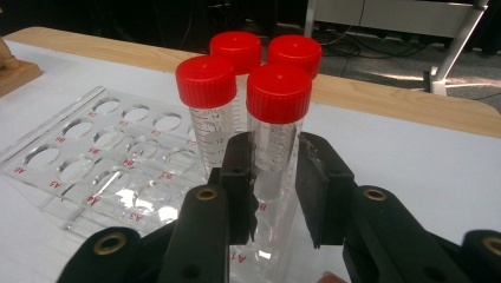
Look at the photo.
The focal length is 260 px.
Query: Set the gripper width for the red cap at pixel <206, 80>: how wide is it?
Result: approx. 2.0 cm
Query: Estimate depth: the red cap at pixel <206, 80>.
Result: approx. 8.4 cm
